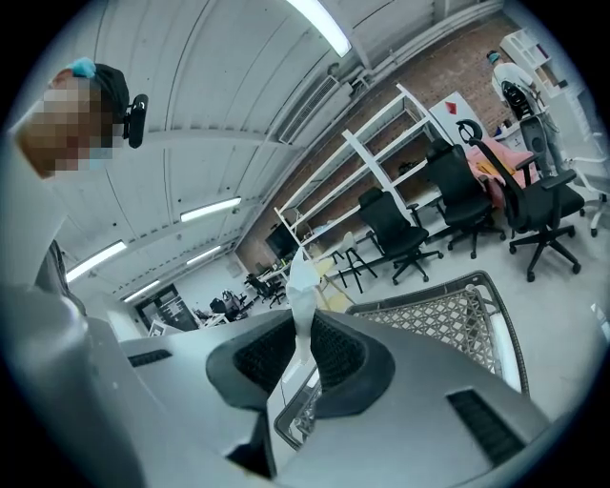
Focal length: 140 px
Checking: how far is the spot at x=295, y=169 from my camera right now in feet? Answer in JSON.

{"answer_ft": 10.5}

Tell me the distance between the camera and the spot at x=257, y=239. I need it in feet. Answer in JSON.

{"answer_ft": 17.0}

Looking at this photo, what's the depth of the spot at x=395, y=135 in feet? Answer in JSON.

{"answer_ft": 6.1}

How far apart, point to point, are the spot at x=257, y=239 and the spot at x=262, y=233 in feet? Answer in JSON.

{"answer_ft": 1.5}

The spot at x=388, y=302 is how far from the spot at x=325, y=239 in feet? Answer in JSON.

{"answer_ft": 9.5}

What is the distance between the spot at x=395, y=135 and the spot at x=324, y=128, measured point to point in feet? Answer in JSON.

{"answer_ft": 4.3}

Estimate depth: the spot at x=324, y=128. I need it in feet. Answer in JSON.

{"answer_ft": 7.7}

